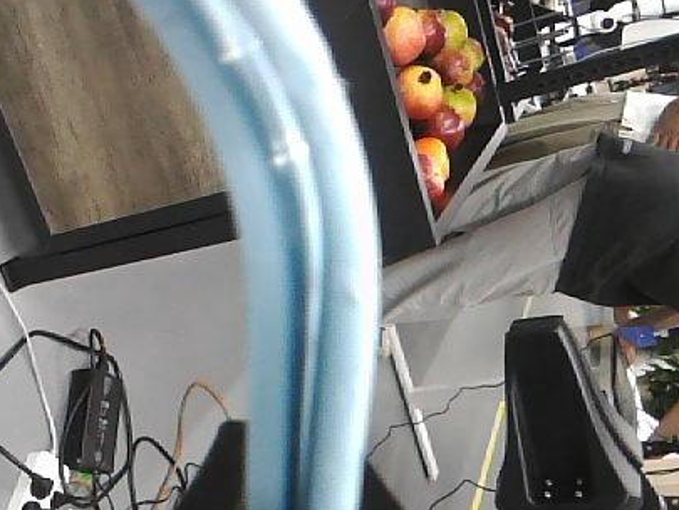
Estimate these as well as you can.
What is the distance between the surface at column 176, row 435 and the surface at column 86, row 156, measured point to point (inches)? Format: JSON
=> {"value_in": 28.1}
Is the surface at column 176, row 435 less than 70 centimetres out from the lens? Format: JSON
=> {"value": false}
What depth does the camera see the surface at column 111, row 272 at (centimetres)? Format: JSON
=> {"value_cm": 158.9}
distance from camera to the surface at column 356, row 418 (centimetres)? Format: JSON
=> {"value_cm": 8.4}
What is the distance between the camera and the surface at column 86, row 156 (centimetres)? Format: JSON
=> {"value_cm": 121.4}
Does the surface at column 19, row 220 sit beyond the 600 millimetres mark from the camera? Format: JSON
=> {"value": true}
